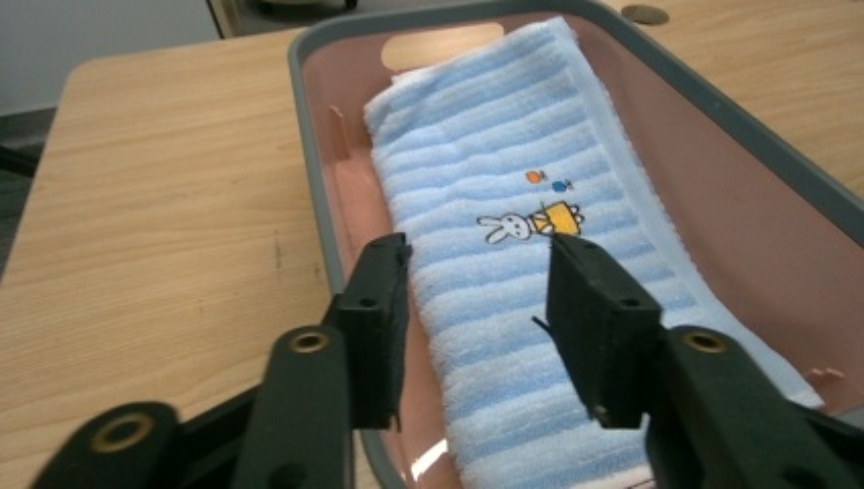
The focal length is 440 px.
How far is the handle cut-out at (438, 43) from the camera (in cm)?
29.5
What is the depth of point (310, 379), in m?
0.061
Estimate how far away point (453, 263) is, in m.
0.223
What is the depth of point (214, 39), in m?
1.245
